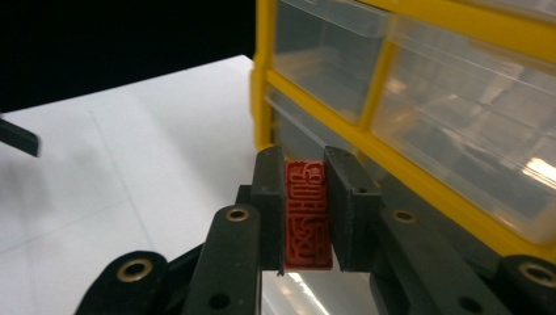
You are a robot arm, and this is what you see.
camera-to-red carved seal stamp at pixel (308, 214) distance: 9.4 centimetres
3D distance between the red carved seal stamp at pixel (308, 214) and pixel (530, 34): 11.6 centimetres
pixel (352, 253) camera range: 7.7 centimetres
